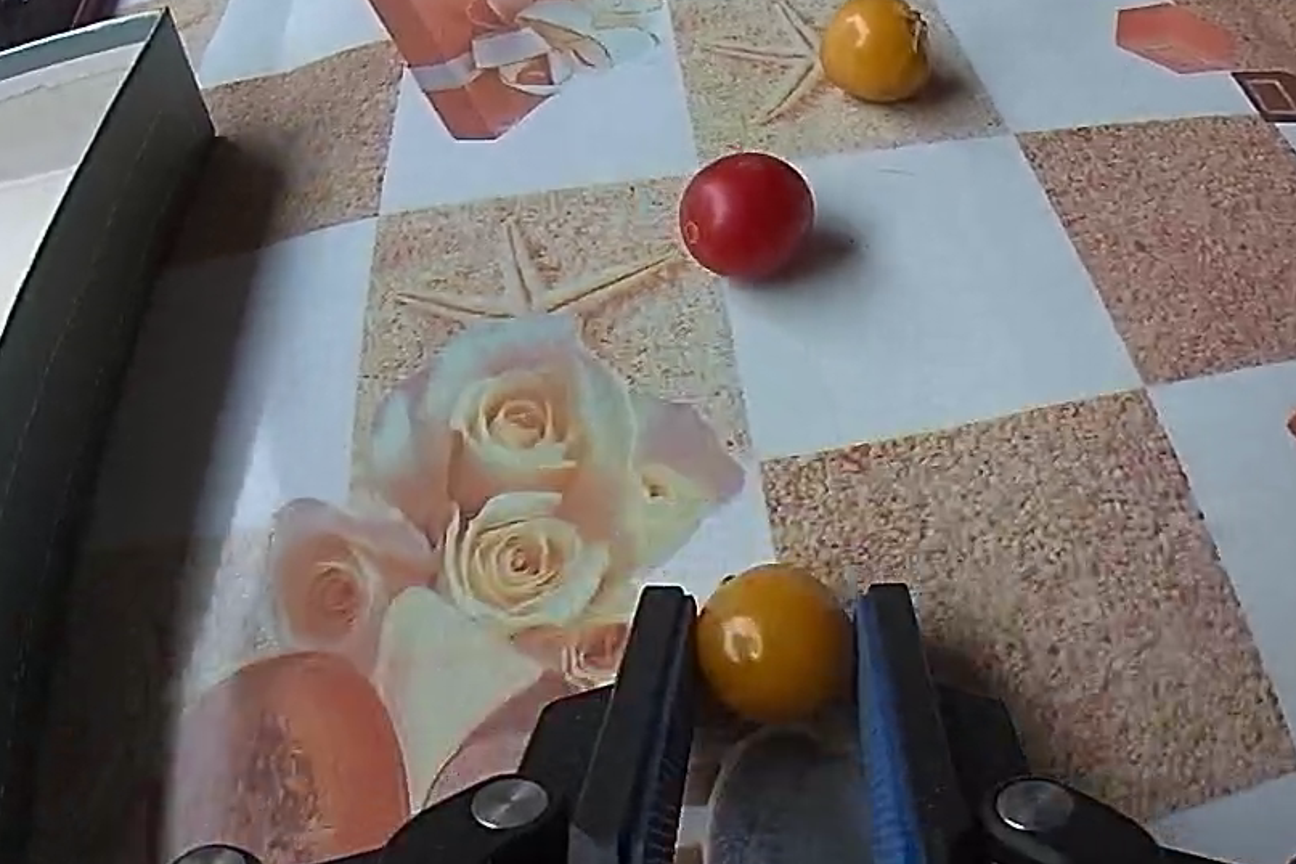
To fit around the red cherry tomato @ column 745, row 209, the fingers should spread 2.2 centimeters.
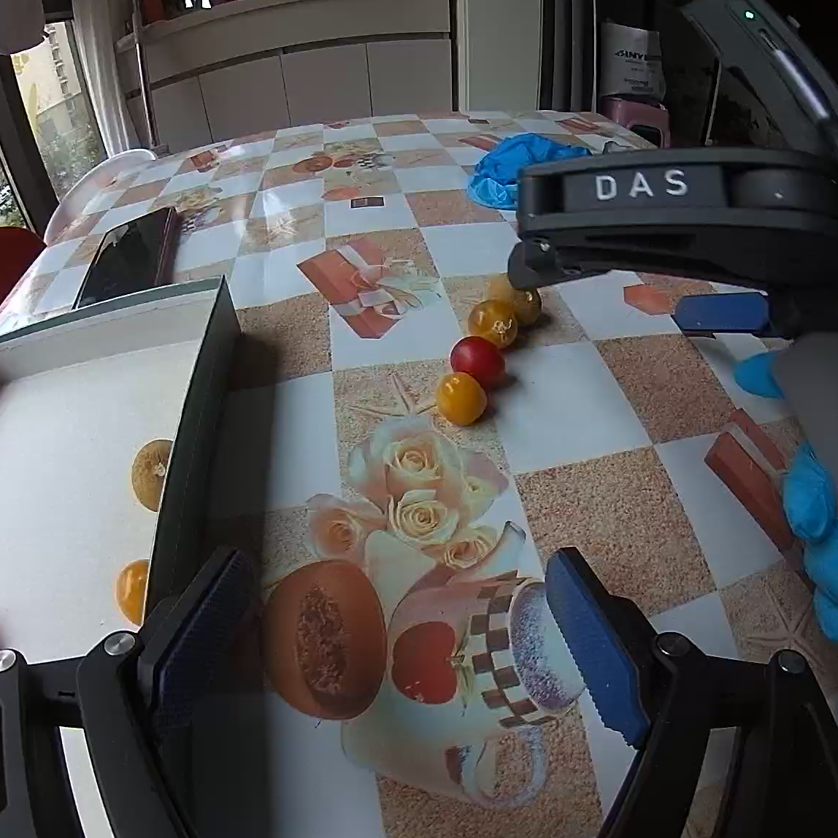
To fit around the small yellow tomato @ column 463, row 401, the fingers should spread 2.0 centimeters.
